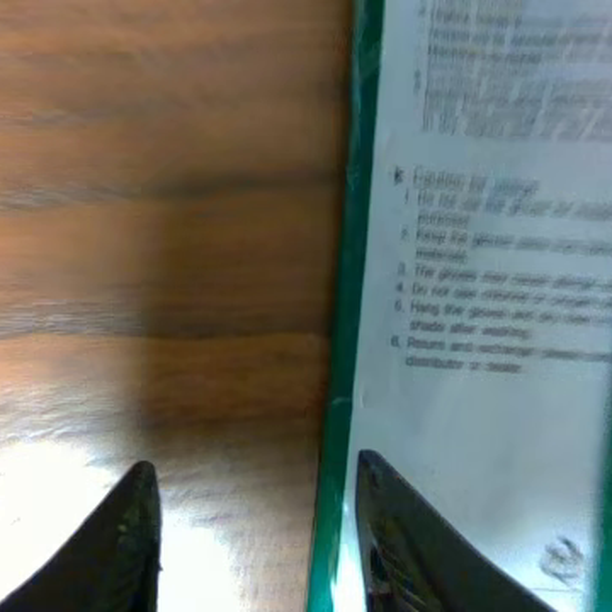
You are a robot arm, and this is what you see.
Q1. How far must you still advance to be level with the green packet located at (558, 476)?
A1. 1.2cm

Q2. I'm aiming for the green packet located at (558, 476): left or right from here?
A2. right

